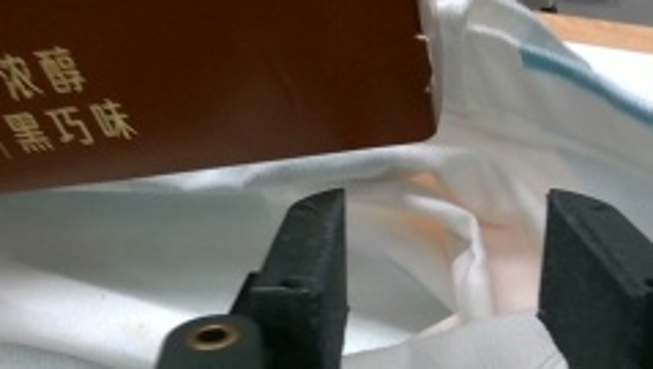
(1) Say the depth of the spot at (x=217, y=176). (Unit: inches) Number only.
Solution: 8.6
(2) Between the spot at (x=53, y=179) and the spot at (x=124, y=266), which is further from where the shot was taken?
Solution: spot at (x=124, y=266)
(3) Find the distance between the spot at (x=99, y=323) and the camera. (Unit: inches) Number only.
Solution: 9.1
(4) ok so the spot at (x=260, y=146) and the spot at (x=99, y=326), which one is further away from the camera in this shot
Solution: spot at (x=99, y=326)
